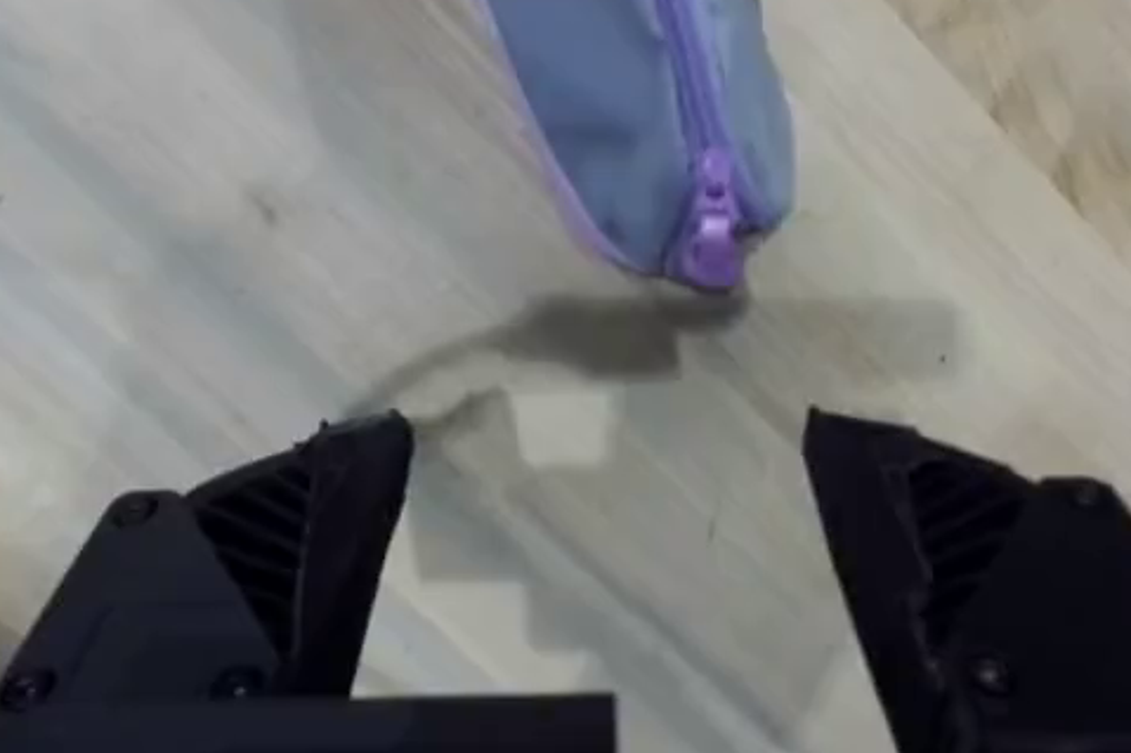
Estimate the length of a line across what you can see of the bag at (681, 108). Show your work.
True size ≈ 7.9 cm
Endpoints: (541, 141), (781, 86)
Apparent size = √((781 − 541)² + (141 − 86)²) = 246 px
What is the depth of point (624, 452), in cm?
32.8
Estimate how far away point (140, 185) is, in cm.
31.1
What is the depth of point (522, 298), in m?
0.320
